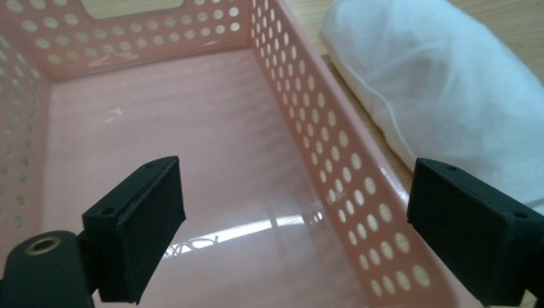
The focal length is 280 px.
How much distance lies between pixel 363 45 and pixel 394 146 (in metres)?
0.086

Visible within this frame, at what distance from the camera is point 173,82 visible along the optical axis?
264mm

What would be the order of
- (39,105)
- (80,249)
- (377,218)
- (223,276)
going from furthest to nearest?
(39,105)
(223,276)
(377,218)
(80,249)

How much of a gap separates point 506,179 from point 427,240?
0.104m

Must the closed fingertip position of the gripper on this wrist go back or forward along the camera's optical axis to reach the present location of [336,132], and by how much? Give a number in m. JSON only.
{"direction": "forward", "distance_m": 0.048}

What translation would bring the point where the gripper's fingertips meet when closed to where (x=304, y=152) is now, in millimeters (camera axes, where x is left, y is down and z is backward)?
(-16, -9, -103)

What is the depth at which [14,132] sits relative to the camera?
190 mm

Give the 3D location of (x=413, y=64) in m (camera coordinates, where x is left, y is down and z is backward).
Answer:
(-0.102, -0.064, -0.199)

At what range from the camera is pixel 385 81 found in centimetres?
21.9

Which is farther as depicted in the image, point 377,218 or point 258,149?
point 258,149

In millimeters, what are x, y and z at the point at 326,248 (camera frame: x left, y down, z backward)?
(-37, 64, -190)

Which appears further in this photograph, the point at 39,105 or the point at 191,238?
the point at 39,105

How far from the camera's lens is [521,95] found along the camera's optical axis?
0.157 m

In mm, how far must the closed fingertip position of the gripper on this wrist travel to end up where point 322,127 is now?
72

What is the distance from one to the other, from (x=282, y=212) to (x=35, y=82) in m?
0.231

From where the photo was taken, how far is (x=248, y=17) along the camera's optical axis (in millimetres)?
270

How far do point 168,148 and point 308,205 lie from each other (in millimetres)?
121

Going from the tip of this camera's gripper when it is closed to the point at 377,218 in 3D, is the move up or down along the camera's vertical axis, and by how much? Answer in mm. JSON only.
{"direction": "down", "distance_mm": 26}

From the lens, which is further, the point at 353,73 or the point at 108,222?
the point at 353,73

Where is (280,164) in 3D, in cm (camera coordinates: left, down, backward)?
(-0.6, 0.8, -22.3)

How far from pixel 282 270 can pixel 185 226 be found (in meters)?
0.074

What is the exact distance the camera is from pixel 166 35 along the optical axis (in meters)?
0.259

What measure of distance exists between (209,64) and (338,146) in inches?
6.83

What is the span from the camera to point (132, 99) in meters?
0.251

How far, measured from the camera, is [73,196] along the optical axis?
20.3cm

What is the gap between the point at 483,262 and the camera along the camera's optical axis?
6.7cm

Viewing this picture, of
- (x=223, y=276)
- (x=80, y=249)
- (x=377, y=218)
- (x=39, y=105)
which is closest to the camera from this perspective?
(x=80, y=249)
